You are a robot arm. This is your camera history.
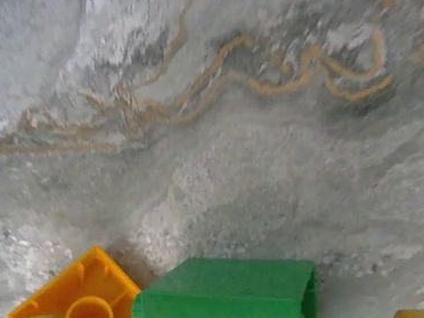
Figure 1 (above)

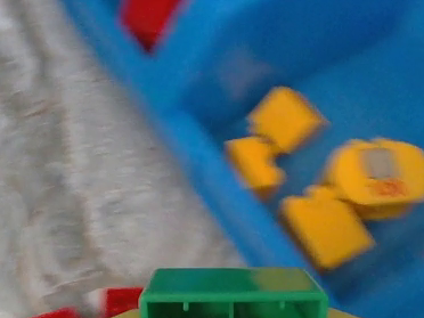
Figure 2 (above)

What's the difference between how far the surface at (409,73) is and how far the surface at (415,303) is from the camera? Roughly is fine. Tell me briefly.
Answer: 170 mm behind.
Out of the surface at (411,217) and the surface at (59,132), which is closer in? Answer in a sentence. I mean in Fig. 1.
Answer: I'd say the surface at (411,217).
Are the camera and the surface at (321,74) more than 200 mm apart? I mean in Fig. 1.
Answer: no
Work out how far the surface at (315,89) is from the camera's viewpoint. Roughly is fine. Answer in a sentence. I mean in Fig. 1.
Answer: It's 122 mm away.
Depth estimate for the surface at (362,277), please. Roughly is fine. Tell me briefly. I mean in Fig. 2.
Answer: Roughly 256 mm.
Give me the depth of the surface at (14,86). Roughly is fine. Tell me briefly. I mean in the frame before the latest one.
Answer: 154 mm.
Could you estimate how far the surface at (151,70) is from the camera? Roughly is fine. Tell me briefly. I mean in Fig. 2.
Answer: Roughly 236 mm.
